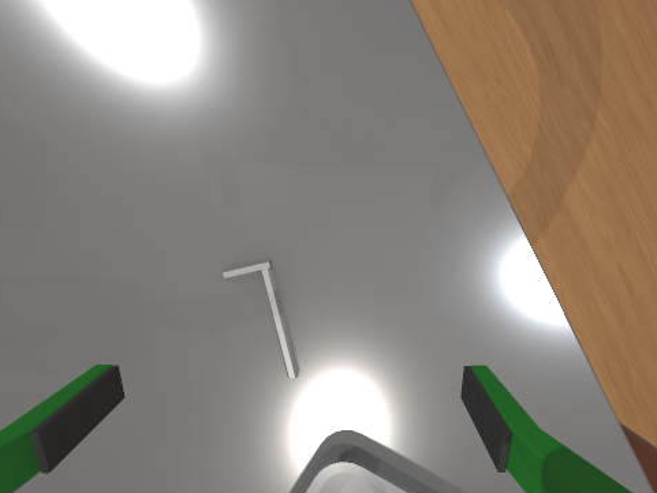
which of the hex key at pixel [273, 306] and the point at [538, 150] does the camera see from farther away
The point at [538, 150]

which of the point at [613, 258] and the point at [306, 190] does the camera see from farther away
The point at [613, 258]

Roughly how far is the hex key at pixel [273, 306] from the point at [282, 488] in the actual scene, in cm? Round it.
Approx. 12 centimetres

